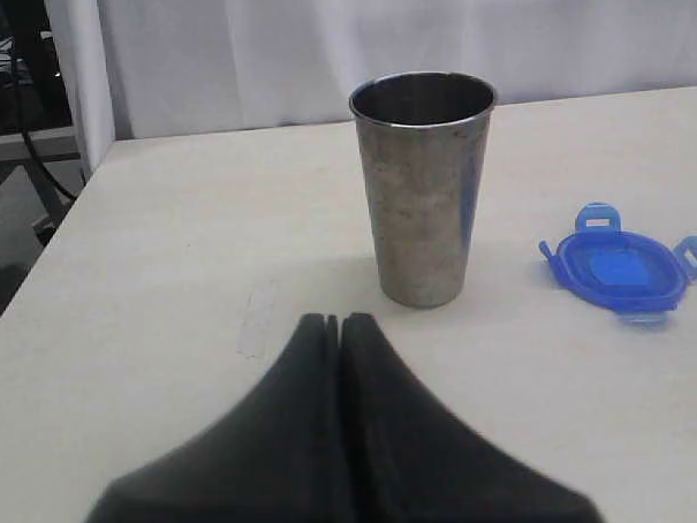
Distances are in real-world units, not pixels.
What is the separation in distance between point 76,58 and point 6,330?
30.9cm

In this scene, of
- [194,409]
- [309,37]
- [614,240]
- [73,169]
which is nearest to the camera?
[194,409]

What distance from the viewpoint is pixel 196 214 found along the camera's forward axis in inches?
20.89

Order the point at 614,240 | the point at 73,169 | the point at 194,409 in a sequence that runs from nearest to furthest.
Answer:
the point at 194,409, the point at 614,240, the point at 73,169

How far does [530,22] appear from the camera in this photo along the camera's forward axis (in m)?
0.63

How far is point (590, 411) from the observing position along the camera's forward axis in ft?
1.08

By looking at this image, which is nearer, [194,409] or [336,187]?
[194,409]

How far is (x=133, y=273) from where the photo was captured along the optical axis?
1.522 feet

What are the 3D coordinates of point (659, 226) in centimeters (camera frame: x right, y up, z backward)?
(25.0, 2.9, -46.1)

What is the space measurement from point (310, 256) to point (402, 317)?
4.09 inches

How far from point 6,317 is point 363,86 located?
1.041 feet

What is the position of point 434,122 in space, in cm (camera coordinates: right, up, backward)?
(5.9, 9.5, -38.2)

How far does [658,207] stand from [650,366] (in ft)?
0.62

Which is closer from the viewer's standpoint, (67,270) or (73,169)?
(67,270)

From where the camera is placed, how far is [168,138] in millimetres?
679

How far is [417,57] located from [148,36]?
0.30 metres

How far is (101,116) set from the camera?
0.64 metres

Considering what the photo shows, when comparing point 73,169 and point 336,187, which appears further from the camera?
point 73,169

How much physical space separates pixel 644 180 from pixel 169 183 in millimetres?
459

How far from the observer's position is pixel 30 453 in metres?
0.33

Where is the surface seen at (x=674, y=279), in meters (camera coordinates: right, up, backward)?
(0.224, -0.012, -0.397)

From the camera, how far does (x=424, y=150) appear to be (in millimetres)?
314

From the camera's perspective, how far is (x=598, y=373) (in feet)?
1.14
